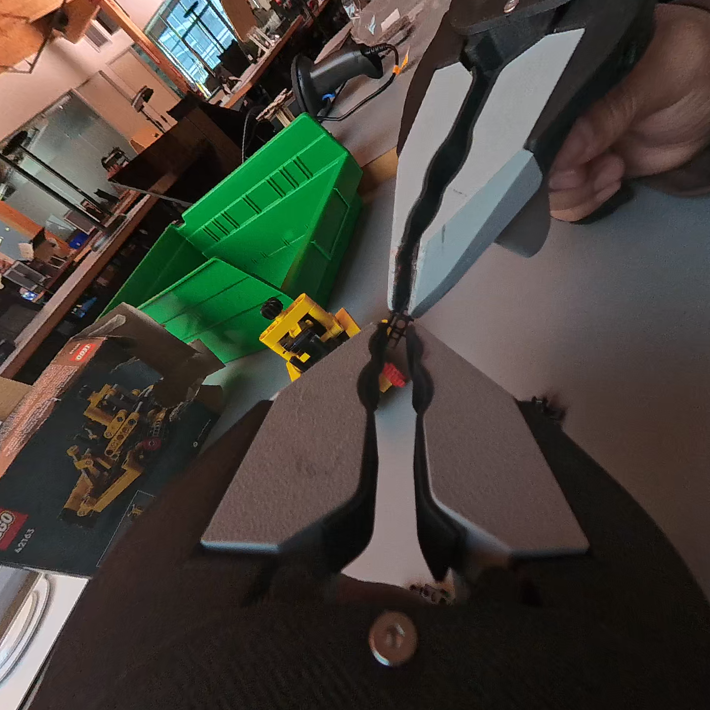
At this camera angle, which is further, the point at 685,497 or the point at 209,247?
the point at 209,247

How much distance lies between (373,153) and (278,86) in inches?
133.35

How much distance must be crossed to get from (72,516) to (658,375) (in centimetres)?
34.9

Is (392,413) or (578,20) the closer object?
(578,20)

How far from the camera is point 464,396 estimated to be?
0.309ft

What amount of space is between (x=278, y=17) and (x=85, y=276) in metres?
3.051

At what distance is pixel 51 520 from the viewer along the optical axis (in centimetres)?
27.0

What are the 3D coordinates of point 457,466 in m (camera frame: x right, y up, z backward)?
(0.021, -0.022, -0.076)

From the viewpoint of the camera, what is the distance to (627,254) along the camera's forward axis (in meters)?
0.188

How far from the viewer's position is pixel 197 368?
1.317ft

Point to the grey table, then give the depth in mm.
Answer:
(639, 326), 163 mm

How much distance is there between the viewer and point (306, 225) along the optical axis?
501mm

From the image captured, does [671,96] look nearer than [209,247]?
Yes

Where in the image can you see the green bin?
(259,224)

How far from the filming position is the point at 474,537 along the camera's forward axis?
0.208 ft

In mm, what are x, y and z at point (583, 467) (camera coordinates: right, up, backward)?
(46, -22, -73)

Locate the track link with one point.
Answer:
(397, 330)

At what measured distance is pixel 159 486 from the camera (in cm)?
33.4

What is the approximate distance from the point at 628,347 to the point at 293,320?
17.9 cm

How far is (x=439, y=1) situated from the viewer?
2.099 feet
